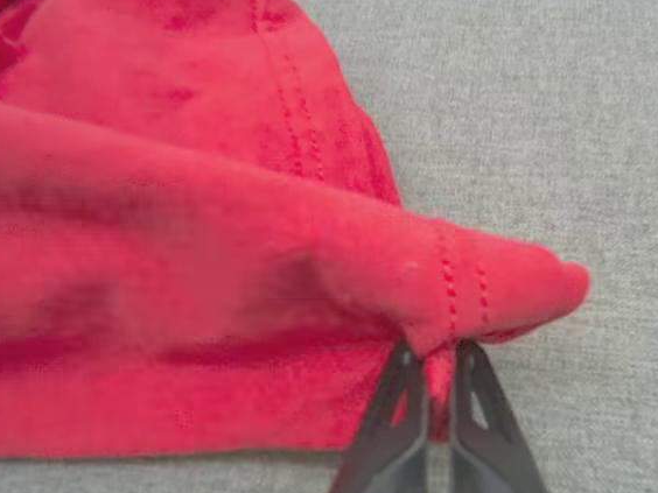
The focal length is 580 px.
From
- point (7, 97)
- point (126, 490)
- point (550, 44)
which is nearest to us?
point (126, 490)

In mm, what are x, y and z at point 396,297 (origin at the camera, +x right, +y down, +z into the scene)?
(11, 9, 97)

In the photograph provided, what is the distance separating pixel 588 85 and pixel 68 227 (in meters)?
0.14

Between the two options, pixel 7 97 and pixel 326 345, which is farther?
pixel 7 97

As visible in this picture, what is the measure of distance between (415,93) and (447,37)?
0.103ft

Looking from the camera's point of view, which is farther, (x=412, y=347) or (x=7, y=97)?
(x=7, y=97)

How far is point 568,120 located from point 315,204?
98mm

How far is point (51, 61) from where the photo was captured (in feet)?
0.49

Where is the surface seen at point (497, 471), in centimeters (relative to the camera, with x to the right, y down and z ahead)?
(2.1, 2.8, 6.9)

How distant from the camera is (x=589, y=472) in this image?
103 mm

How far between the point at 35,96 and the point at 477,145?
0.11 m

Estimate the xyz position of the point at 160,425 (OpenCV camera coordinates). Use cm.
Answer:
(-3.5, 3.7, 12.2)

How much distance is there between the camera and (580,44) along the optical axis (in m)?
0.18

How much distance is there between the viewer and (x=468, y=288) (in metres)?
0.10

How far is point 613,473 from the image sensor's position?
4.02 inches

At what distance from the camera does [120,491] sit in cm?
12.1

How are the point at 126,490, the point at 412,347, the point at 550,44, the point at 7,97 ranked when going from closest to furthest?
the point at 412,347 < the point at 126,490 < the point at 7,97 < the point at 550,44

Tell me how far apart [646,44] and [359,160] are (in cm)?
11.3

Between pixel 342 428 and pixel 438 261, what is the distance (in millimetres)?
39

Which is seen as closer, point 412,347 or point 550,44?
point 412,347

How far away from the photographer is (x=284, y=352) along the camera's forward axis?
0.12 meters

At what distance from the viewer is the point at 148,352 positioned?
0.12 metres

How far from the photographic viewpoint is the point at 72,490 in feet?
0.41
